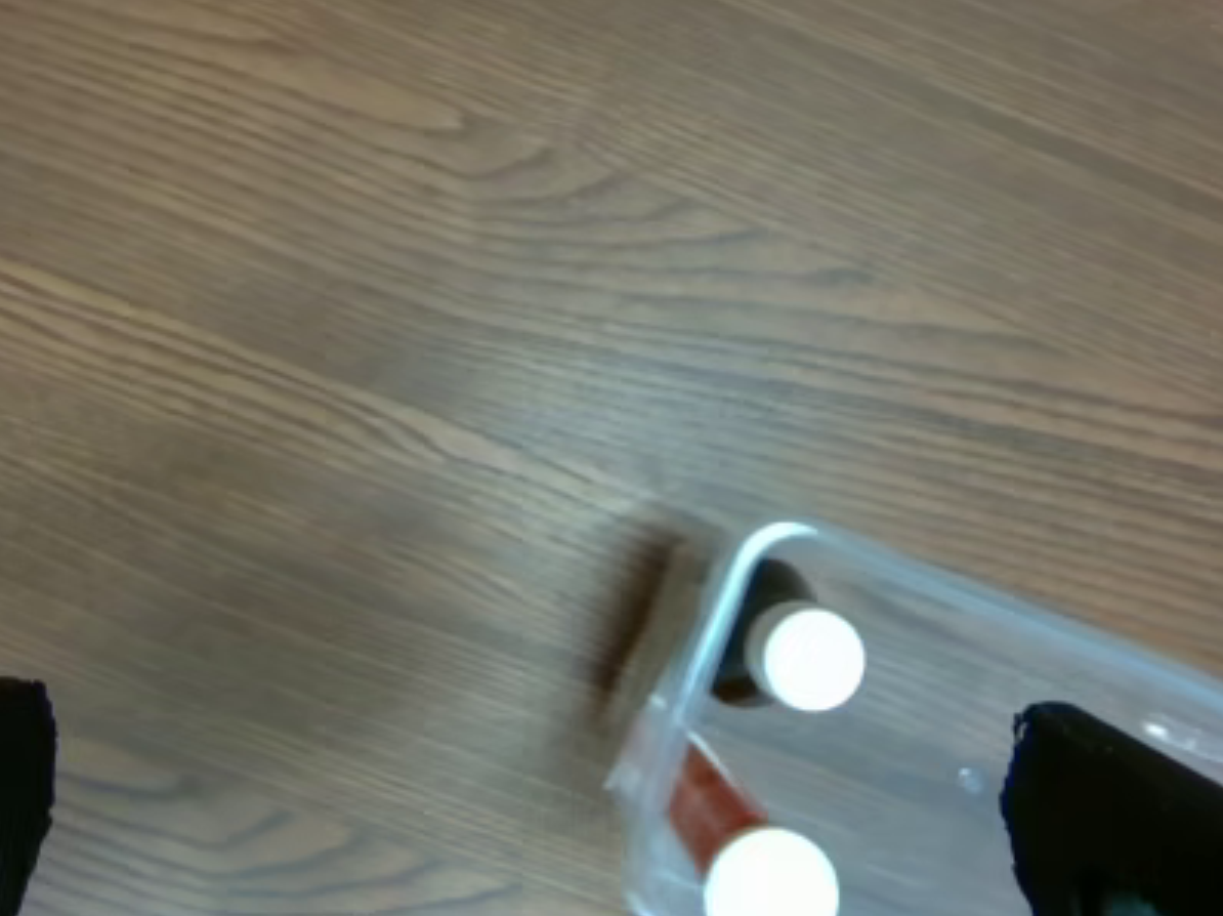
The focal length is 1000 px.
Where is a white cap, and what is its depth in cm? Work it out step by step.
Location: (772, 874)
Endpoints: (705, 880), (837, 880)
Size in pixels = 837 - 705 = 132 px
Real size ≈ 3.6 cm
Depth = focal length × real size / size in pixels = 1000 × 3.6 / 132 = 27.3 cm
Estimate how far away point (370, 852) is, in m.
0.38
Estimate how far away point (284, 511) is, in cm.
39.2
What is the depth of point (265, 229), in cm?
40.1
